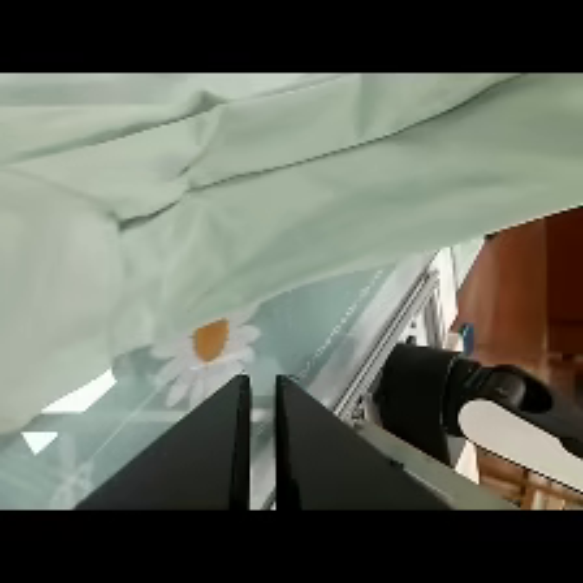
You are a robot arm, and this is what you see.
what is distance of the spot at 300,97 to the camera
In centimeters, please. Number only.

47.2

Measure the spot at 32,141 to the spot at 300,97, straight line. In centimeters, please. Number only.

22.6

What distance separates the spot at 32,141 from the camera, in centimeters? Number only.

31.2

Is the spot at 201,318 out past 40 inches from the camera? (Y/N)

N

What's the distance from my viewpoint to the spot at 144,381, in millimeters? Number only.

398

